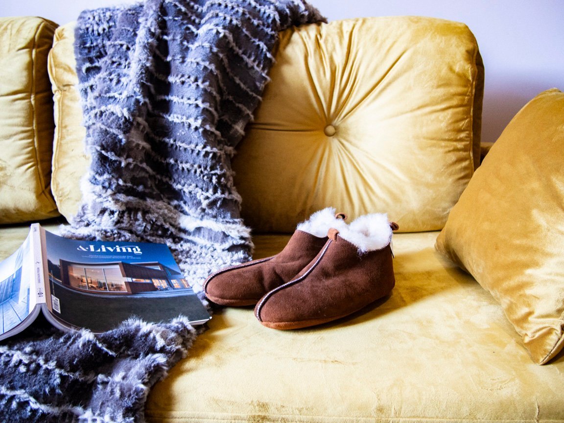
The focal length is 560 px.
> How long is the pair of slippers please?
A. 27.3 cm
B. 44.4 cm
A.
